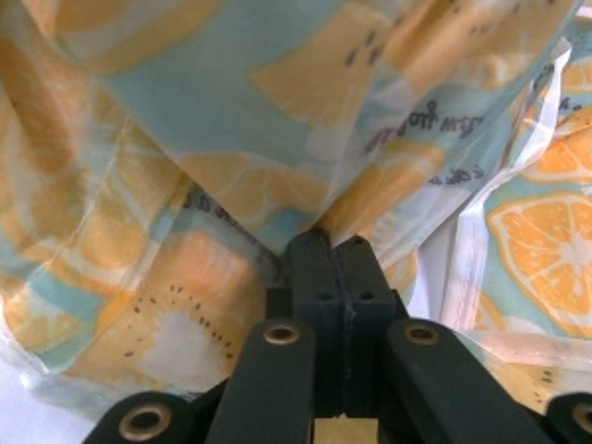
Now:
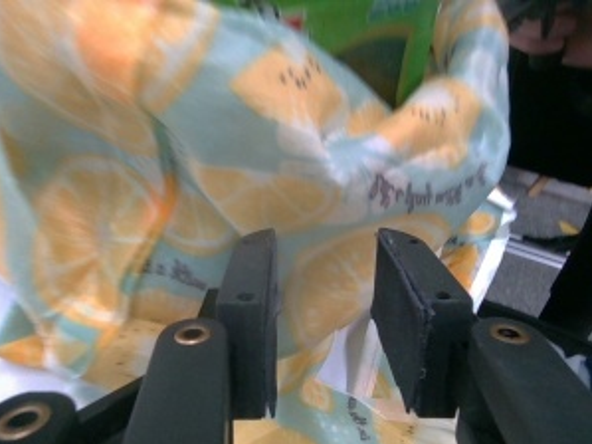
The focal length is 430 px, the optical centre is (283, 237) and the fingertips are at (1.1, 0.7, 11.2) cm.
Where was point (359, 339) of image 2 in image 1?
[443, 243]
